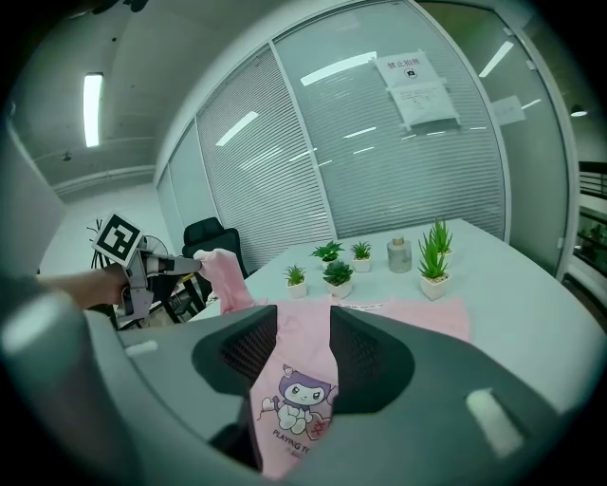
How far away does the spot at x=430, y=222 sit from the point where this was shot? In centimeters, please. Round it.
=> 63
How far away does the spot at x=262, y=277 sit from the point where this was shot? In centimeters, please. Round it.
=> 61
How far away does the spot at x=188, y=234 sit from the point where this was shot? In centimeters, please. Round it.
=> 99
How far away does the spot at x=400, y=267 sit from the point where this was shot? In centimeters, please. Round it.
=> 34
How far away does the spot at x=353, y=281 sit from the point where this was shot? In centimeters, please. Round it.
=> 39
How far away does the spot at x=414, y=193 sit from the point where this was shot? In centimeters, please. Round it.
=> 62
